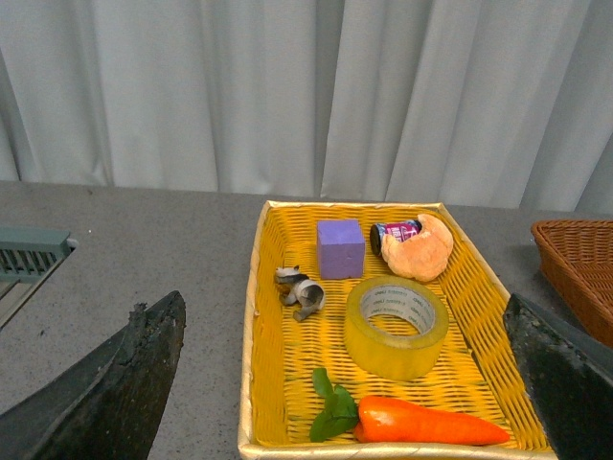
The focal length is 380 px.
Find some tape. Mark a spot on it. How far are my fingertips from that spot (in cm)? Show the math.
Where the fingertips would meet: pixel (344, 305), depth ~ 10.2 cm
Tape: pixel (395, 356), depth ~ 37.5 cm
Forward = object depth - fingertip depth = 37.5 - 10.2 = 27.3 cm
Right of the fingertips ~ 7.8 cm
Down from the fingertips ~ 10.1 cm
Distance = sqrt(forward**2 + right**2 + down**2) = sqrt(27.3**2 + 7.8**2 + 10.1**2) = 30.1 cm
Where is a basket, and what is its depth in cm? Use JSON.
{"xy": [473, 379], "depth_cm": 39.9}
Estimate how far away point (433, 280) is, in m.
0.529
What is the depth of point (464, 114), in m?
0.653
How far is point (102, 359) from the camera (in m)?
0.072
